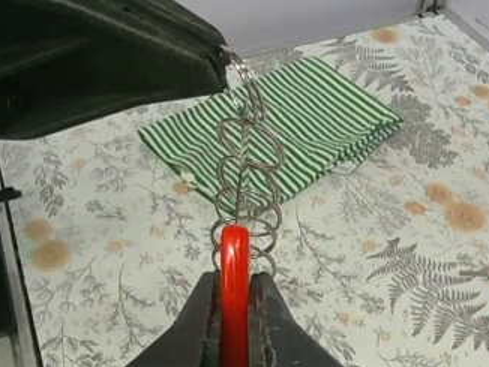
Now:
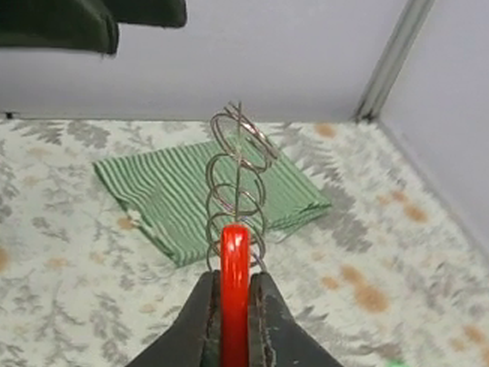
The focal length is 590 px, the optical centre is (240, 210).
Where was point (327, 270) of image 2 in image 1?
[410, 193]
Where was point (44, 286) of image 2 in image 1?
[108, 273]
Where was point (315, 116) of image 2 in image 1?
[371, 21]
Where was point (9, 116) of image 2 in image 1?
hidden
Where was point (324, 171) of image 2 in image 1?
[390, 82]
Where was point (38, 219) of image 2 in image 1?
[91, 203]
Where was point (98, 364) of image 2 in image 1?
hidden
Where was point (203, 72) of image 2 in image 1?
[236, 4]
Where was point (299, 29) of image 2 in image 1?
out of view
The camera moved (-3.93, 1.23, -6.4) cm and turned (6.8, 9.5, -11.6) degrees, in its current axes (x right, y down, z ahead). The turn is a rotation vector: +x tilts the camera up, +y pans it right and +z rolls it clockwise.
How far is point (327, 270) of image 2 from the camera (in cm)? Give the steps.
Match in image 1: (410, 193)
Lens distortion: small
Without the rotation = (410, 193) rotated by (-6.8, -9.5, 11.6) degrees = (302, 286)
Shift in x = 302 - 327 = -25 px
Pixels from centre = 302 - 240 = 62 px
Depth = (focal length * move right - pixels from centre * move ahead) / shift = (590 * (-3.93) - 62 * (-6.4)) / (-25) = (-2318.7 - (-396.8)) / (-25) = -1921.9 / (-25) = 76.9 cm
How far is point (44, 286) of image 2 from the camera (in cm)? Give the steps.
Match in image 1: (108, 273)
Lens distortion: small
Without the rotation = (108, 273) rotated by (-6.8, -9.5, 11.6) degrees = (-21, 310)
Shift in x = -21 - 44 = -65 px
Pixels from centre = -21 - 240 = -261 px
Depth = (focal length * move right - pixels from centre * move ahead) / shift = (590 * (-3.93) - (-261) * (-6.4)) / (-65) = (-2318.7 - 1670.4) / (-65) = -3989.1 / (-65) = 61.4 cm
